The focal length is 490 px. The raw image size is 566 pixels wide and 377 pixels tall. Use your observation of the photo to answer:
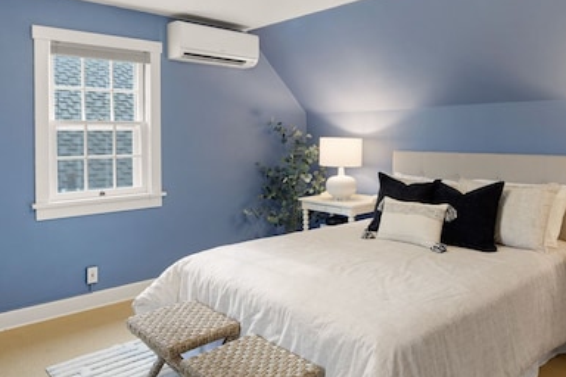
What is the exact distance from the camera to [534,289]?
8.08ft

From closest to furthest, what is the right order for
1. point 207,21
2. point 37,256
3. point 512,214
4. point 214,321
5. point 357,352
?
point 357,352
point 214,321
point 512,214
point 37,256
point 207,21

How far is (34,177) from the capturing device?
3483 millimetres

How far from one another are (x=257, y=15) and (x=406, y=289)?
106 inches

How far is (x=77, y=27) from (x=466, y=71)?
2882mm

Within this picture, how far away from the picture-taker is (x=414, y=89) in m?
4.01

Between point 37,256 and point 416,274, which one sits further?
point 37,256

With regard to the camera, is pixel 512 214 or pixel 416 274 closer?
pixel 416 274

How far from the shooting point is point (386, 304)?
2.01 metres

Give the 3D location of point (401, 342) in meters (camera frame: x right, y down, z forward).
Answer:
(0.43, 0.56, 1.76)

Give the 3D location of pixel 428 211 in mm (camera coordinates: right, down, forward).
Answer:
(920, 143, 3030)

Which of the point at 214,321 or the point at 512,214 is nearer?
the point at 214,321

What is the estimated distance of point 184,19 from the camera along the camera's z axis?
13.6 feet

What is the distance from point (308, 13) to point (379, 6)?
0.65 metres

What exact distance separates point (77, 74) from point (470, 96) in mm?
3017

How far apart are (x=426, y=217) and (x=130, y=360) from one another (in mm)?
1988

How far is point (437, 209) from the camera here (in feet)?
9.93

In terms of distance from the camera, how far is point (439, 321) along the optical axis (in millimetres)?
1921

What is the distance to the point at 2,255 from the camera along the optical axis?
3.39 m

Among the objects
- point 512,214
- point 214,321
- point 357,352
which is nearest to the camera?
point 357,352

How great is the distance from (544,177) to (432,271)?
1460mm

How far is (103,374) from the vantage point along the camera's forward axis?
2780 millimetres

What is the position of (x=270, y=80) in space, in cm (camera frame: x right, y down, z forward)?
(-12, -109, 486)
